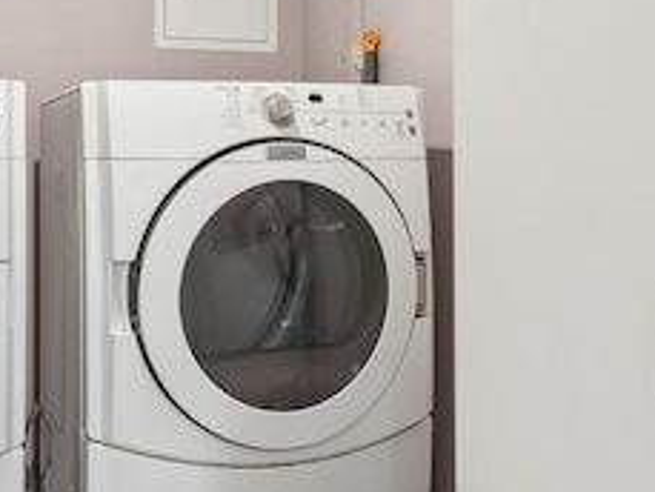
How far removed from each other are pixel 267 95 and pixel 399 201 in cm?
34

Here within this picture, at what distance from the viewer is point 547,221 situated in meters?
1.07

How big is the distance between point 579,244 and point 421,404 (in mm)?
882

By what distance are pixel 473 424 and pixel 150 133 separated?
0.76 meters

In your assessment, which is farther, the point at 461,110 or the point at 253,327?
the point at 253,327

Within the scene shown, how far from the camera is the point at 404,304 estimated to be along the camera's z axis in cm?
177

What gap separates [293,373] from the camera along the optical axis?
1723 mm

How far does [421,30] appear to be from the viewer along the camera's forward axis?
6.79ft

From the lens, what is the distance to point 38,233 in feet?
6.97

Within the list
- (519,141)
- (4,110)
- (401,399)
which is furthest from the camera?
(401,399)

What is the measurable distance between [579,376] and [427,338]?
775 mm

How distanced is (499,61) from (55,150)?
110 centimetres

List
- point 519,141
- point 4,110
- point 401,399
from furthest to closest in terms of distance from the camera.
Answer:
point 401,399
point 4,110
point 519,141

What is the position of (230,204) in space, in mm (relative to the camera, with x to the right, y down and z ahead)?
(-194, -82, 1628)

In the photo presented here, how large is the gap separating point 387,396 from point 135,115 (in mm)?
756

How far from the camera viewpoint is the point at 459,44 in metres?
1.18

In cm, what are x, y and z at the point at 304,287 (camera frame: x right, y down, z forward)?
(-6, 8, 173)

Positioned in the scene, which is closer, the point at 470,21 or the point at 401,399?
the point at 470,21

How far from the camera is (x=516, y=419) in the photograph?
114 cm

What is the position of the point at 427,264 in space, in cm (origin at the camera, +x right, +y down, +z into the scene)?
(19, 3, 179)

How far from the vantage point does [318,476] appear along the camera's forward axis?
1.73m

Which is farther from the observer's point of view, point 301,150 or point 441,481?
point 441,481

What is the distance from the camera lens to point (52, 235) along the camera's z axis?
190cm
